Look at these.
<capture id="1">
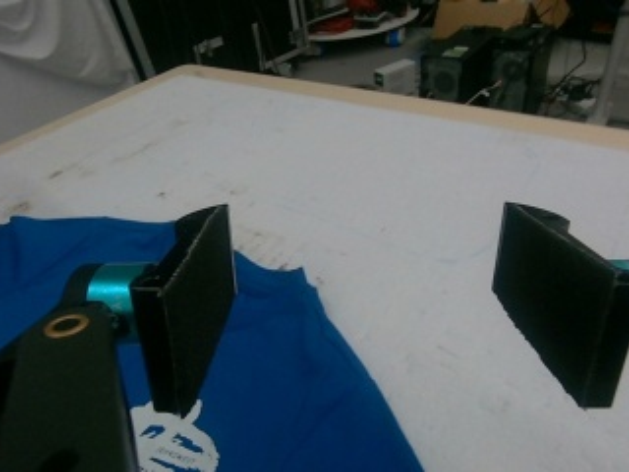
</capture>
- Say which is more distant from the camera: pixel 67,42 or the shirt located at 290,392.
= pixel 67,42
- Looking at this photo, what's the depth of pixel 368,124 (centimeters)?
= 47.0
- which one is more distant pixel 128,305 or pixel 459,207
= pixel 459,207
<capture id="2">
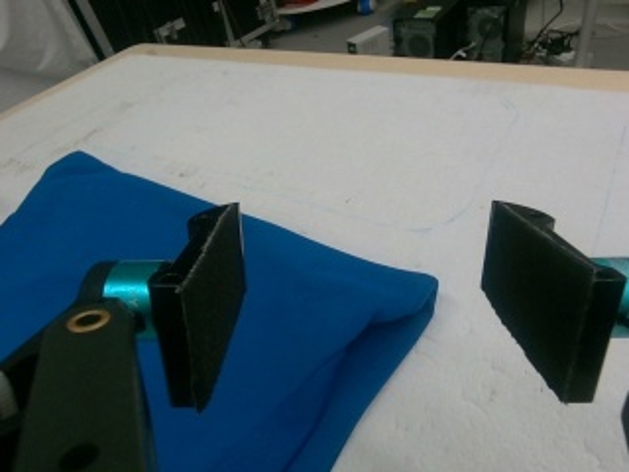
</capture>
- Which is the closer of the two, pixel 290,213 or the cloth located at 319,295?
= cloth located at 319,295
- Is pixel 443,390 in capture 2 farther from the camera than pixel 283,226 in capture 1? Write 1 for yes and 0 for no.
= 0
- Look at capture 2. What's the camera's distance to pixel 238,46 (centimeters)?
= 232.6
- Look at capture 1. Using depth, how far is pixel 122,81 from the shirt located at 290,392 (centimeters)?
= 200.6
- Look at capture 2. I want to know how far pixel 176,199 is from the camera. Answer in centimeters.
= 32.9
